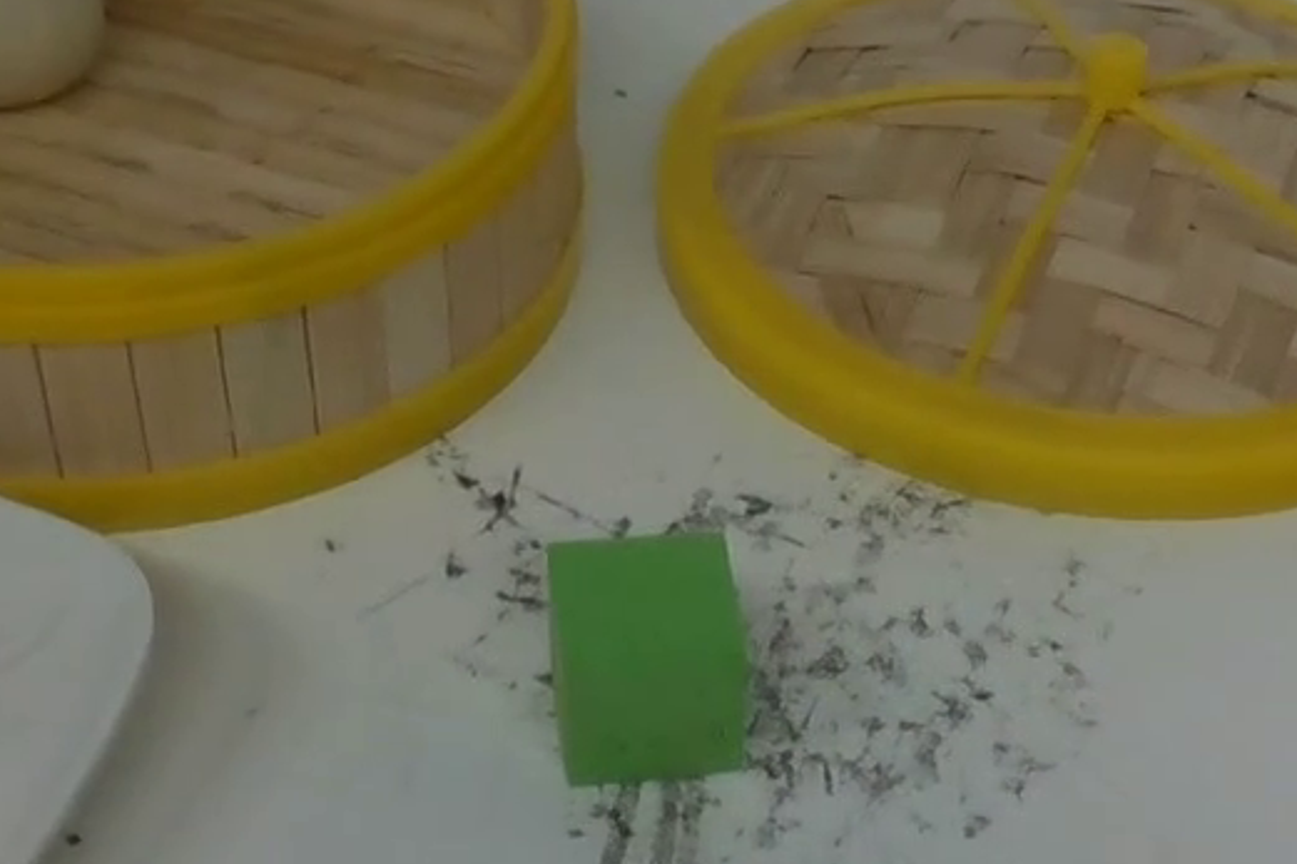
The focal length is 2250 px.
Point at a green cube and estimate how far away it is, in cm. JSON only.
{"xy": [643, 593], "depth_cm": 43.2}
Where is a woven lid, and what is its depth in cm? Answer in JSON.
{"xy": [1109, 237], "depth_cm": 52.6}
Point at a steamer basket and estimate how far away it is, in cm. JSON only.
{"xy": [158, 295], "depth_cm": 45.3}
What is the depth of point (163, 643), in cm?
46.6
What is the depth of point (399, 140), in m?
0.55
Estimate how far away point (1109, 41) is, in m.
0.57
